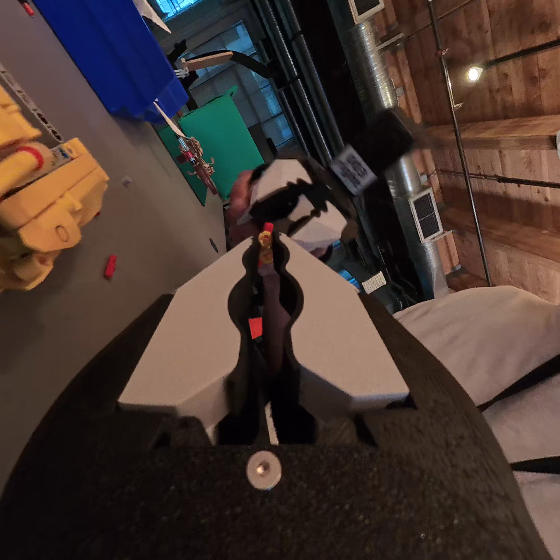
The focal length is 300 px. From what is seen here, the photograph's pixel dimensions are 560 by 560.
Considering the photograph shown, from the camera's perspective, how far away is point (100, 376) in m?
0.069

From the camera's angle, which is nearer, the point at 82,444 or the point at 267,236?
the point at 82,444

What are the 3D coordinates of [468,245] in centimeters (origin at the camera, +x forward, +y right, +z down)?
(451.8, 282.2, -53.8)

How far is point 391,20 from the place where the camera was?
3.462 metres

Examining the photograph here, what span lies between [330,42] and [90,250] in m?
5.504

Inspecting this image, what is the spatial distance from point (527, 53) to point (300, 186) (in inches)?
135.81

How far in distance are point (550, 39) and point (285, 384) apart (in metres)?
3.459

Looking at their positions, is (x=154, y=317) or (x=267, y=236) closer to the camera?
(x=154, y=317)

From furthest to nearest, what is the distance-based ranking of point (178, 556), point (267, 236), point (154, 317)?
point (267, 236) > point (154, 317) > point (178, 556)

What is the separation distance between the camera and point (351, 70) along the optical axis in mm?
3344

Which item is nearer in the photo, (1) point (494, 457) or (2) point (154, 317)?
(1) point (494, 457)

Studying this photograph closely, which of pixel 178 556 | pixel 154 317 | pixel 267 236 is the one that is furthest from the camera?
pixel 267 236

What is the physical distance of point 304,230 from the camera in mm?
178

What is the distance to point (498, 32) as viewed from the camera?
2.556m

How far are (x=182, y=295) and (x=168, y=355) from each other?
0.024 m

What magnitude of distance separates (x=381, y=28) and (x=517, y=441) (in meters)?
4.709

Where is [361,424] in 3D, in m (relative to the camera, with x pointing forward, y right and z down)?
(0.063, 0.017, 0.029)

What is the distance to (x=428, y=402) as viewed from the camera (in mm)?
67

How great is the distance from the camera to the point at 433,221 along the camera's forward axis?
3933 mm

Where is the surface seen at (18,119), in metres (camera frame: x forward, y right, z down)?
(0.074, -0.069, -0.042)

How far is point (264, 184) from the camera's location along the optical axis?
178 mm

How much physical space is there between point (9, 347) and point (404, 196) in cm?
427.0

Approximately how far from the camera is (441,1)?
8.024 ft
